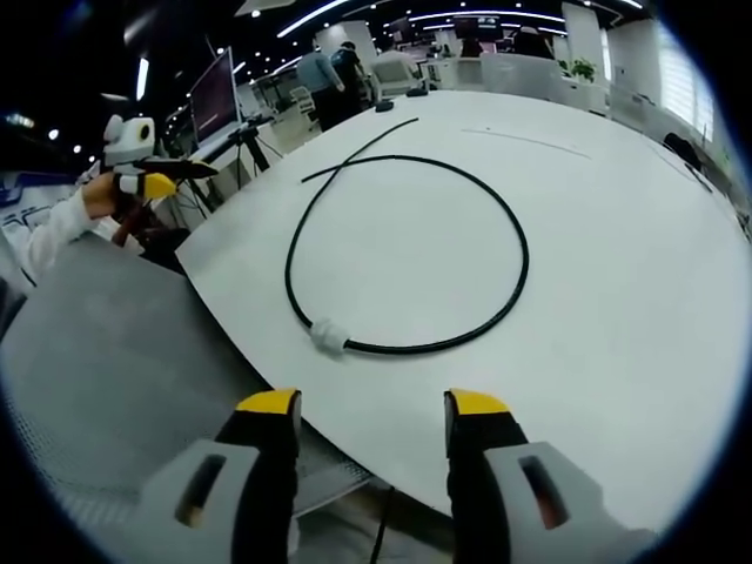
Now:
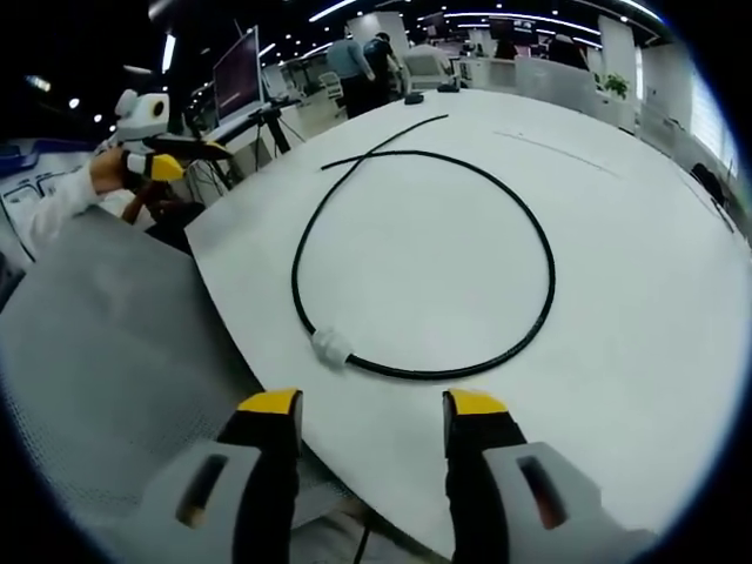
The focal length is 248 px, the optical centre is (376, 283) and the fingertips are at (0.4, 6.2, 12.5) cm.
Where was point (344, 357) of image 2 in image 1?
[342, 343]
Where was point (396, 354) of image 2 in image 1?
[388, 335]
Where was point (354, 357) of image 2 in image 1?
[351, 342]
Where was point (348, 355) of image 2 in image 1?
[345, 340]
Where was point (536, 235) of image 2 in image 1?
[509, 222]
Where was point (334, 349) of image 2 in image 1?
[332, 336]
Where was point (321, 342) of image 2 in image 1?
[319, 332]
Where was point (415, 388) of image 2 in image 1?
[409, 363]
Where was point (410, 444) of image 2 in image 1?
[411, 427]
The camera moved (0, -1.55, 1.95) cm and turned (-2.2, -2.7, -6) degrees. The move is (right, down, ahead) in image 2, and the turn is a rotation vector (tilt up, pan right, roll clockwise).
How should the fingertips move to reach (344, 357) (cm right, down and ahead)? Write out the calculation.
Same point in image 1: (342, 343)
Lens distortion: small
Corrected for the turn = (342, 343) rotated by (2.2, 2.7, 6) degrees = (349, 329)
Parallax in y = 329 − 357 = -28 px
Pixels from centre = 329 − 283 = 46 px
Depth = (focal length × move down − pixels from centre × move ahead) ÷ parallax = (248 × (-1.55) − 46 × 1.95) ÷ (-28) = (-384.4 − 89.7) ÷ (-28) = -474.1 ÷ (-28) = 16.9 cm
Right of the camera ≈ -2.2 cm
Down from the camera ≈ 5.3 cm
Offset = (right, down, depth) − fingertips = (-2.2, 5.3, 16.9) − (0.4, 6.2, 12.5) = (-2.6, -0.9, 4.4) cm
Would closing now pinch that exact spot? no
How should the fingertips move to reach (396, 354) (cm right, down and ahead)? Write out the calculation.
Same point in image 1: (388, 335)
Lens distortion: small
Corrected for the turn = (388, 335) rotated by (2.2, 2.7, 6) degrees = (395, 327)
Parallax in y = 327 − 354 = -27 px
Pixels from centre = 327 − 283 = 44 px
Depth = (focal length × move down − pixels from centre × move ahead) ÷ parallax = (248 × (-1.55) − 44 × 1.95) ÷ (-27) = (-384.4 − 85.8) ÷ (-27) = -470.2 ÷ (-27) = 17.4 cm
Right of the camera ≈ 1.5 cm
Down from the camera ≈ 5.1 cm
Offset = (right, down, depth) − fingertips = (1.5, 5.1, 17.4) − (0.4, 6.2, 12.5) = (1.1, -1.1, 4.9) cm
Would closing now pinch that exact spot? no
